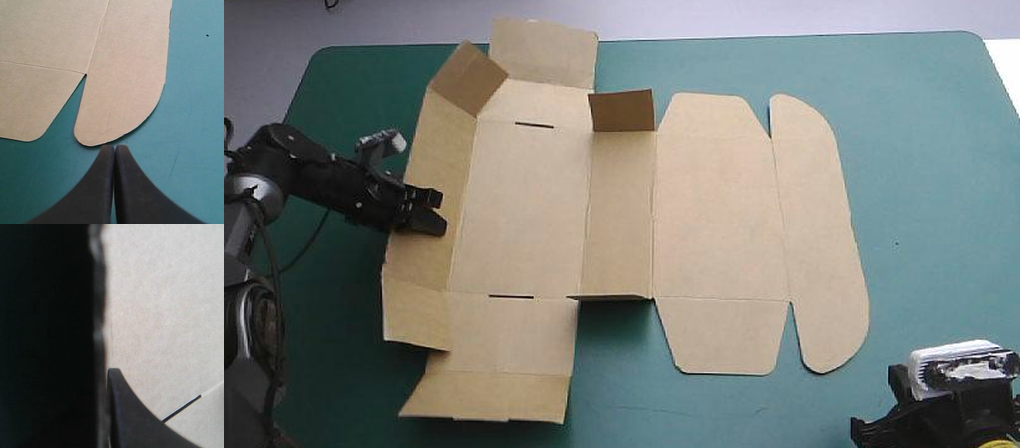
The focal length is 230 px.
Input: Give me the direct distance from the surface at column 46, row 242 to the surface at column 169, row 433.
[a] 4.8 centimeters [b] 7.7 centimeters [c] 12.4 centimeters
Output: [c] 12.4 centimeters
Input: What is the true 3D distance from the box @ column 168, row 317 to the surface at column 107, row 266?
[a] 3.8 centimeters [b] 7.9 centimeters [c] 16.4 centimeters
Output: [b] 7.9 centimeters
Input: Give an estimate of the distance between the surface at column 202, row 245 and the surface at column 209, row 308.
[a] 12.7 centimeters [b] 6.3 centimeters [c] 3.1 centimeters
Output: [b] 6.3 centimeters
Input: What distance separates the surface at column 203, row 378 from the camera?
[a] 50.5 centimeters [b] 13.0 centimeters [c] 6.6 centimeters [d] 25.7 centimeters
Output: [d] 25.7 centimeters
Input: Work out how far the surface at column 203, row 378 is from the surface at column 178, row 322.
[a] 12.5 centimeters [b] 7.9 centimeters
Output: [b] 7.9 centimeters
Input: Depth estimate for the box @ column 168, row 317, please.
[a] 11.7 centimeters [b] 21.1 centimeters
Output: [b] 21.1 centimeters
